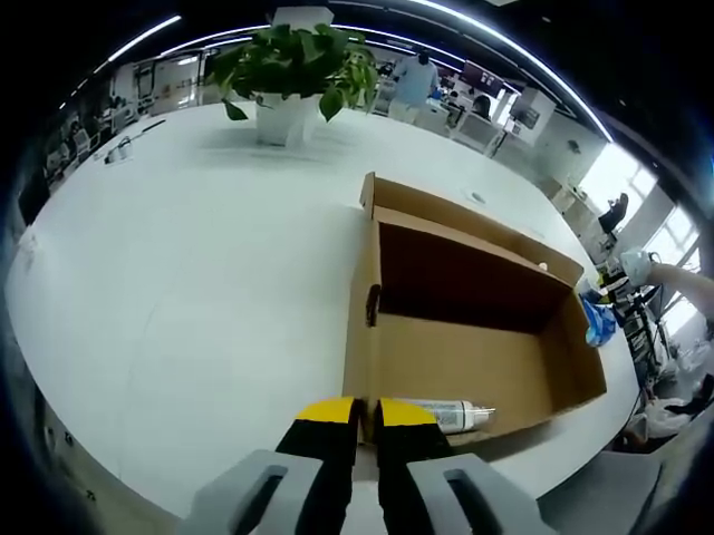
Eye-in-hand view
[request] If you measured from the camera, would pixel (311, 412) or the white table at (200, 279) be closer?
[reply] Pixel (311, 412) is closest.
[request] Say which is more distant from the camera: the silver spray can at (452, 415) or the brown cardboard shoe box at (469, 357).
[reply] The farther one is the brown cardboard shoe box.
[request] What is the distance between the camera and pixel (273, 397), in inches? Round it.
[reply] Somewhere near 7 inches.
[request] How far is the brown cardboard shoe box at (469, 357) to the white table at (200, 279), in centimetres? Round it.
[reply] Straight line: 30 centimetres.
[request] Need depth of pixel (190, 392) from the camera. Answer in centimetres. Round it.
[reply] Roughly 14 centimetres.
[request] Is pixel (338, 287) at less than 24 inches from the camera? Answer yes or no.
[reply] Yes.
